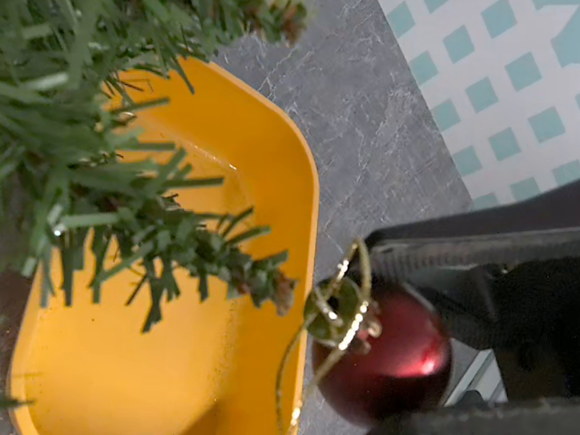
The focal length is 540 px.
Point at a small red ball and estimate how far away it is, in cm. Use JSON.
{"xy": [390, 376], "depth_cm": 10.0}
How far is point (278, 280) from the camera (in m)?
0.085
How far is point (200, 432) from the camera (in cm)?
35.0
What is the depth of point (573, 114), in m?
0.575
